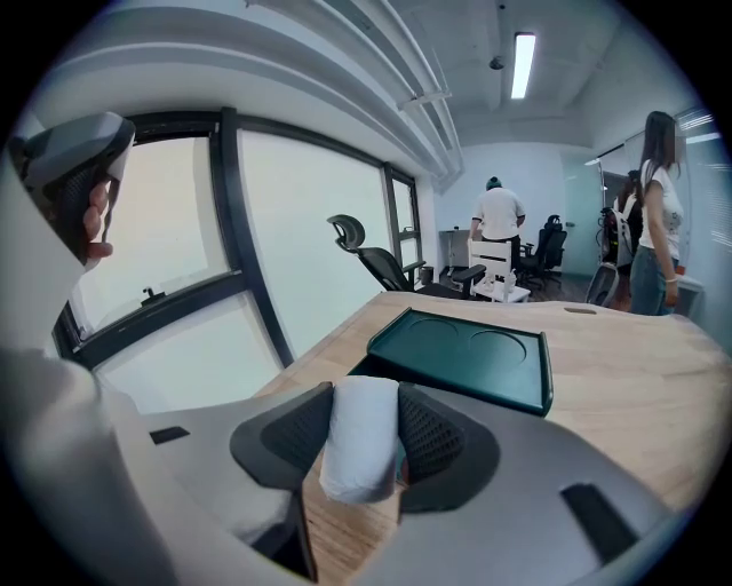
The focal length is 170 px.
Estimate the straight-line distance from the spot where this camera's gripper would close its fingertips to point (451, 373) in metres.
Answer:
0.146

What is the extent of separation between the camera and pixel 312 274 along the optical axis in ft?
3.560

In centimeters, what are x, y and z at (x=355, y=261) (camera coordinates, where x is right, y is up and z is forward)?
(-11.4, 27.6, 143.1)

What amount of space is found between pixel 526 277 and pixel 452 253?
1439mm

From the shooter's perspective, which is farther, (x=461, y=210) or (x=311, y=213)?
(x=461, y=210)

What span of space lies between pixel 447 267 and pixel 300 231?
10.624 feet

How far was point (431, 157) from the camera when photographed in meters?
1.924

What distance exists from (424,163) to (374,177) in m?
0.975

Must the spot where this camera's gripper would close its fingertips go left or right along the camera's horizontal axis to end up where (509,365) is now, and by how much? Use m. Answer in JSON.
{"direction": "right", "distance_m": 0.188}

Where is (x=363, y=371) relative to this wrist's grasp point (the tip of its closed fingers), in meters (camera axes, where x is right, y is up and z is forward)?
(-0.001, -0.063, 0.136)

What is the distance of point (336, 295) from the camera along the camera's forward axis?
128.0 cm

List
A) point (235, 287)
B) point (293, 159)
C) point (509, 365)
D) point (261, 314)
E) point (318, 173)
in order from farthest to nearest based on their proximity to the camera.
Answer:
point (318, 173) → point (293, 159) → point (261, 314) → point (235, 287) → point (509, 365)

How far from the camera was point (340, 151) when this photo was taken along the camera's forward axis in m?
1.133

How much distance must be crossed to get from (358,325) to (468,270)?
2.469 ft

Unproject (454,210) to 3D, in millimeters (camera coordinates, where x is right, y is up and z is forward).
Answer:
(1661, 1620, 2896)

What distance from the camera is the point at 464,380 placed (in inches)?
6.91

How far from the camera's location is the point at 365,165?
1.439m

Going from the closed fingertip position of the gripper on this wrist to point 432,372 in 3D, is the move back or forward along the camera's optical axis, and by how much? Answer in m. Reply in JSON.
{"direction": "forward", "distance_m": 0.092}

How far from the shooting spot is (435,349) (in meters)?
0.236

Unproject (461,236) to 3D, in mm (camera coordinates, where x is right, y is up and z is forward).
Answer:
(1818, 1127, 3005)

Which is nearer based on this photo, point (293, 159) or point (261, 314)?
point (261, 314)

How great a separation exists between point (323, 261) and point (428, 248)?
2.022m

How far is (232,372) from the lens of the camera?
2.209 feet

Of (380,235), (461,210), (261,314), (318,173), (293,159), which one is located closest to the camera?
(261,314)

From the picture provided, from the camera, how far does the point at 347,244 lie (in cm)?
82.5

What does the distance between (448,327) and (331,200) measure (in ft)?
4.022

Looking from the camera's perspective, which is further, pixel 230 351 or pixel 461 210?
pixel 461 210
